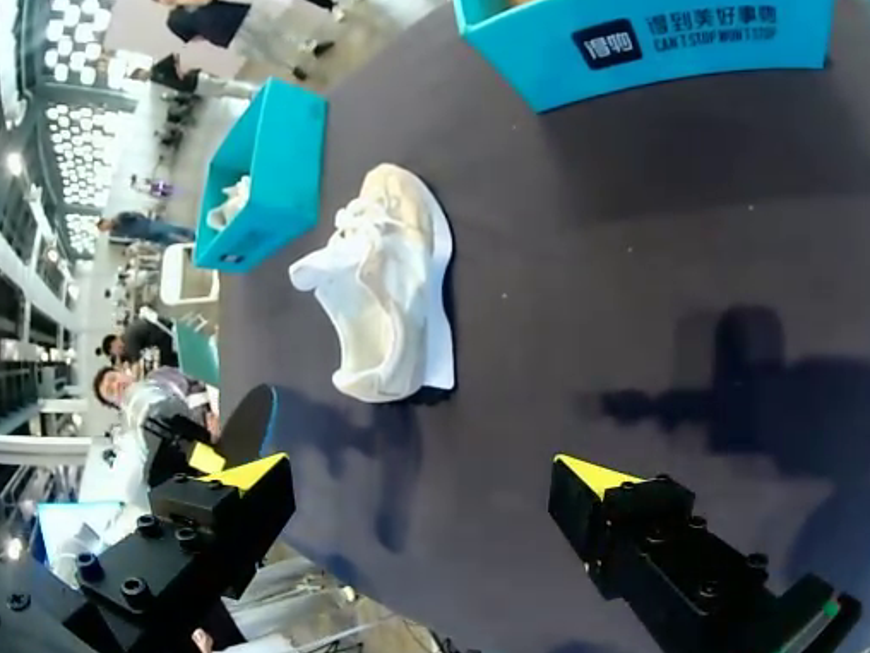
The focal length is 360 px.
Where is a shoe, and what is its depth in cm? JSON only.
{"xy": [374, 278], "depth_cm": 33.3}
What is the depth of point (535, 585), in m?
0.303
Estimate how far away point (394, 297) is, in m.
0.342
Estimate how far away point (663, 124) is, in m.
0.240
